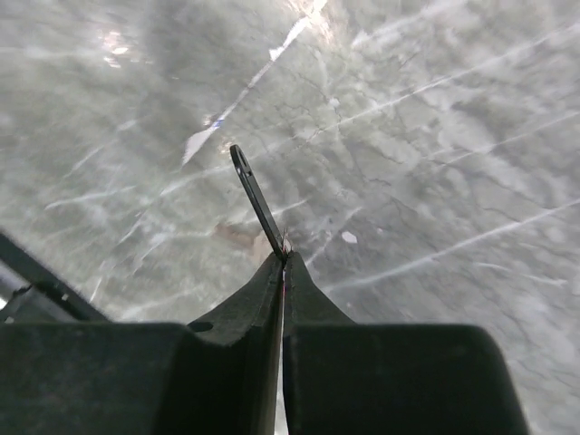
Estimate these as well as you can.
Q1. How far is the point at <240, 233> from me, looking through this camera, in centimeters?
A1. 18.3 cm

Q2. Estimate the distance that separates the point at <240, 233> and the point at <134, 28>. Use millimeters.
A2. 106 mm

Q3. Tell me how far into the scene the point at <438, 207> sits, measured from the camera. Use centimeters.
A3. 17.1 cm

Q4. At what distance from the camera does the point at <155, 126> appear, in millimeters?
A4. 171 mm

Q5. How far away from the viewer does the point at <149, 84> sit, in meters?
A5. 0.165 m

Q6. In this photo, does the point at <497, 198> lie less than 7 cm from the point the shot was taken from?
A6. no

